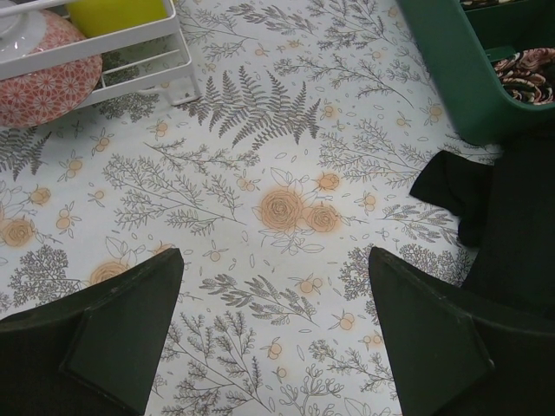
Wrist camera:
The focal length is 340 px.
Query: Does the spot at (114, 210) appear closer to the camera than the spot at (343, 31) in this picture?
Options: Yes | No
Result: Yes
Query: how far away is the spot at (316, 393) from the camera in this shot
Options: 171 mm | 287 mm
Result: 287 mm
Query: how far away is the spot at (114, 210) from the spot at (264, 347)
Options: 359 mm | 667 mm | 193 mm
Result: 193 mm
